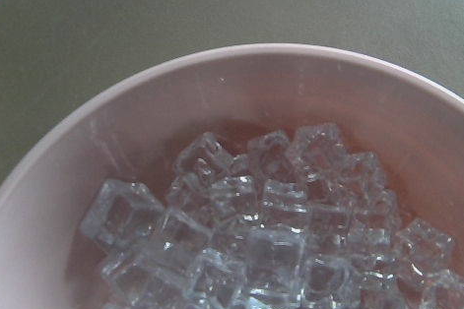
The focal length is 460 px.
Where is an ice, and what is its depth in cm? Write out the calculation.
Location: (125, 213)
Opposite edges: (103, 249), (141, 183)
Size in pixels = √((141 - 103)² + (249 - 183)²) = 76 px
Actual size ≈ 3.1 cm
Distance = focal length × actual size / size in pixels = 460 × 3.1 / 76 = 18.8 cm
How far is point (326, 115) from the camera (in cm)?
18.3
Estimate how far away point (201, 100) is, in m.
0.167
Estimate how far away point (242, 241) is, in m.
0.190
